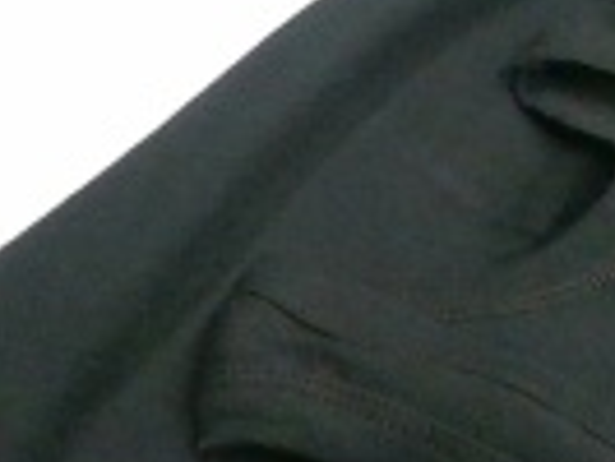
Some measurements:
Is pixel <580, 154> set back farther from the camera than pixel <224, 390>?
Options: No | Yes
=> Yes
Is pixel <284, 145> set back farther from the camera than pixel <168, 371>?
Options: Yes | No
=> Yes
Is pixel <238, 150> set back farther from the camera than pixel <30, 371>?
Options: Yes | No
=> Yes
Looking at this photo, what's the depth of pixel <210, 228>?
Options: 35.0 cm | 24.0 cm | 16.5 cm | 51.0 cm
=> 24.0 cm
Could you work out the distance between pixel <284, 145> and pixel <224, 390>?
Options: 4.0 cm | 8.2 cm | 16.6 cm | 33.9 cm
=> 8.2 cm
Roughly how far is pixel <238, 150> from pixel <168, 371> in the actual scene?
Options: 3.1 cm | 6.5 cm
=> 6.5 cm
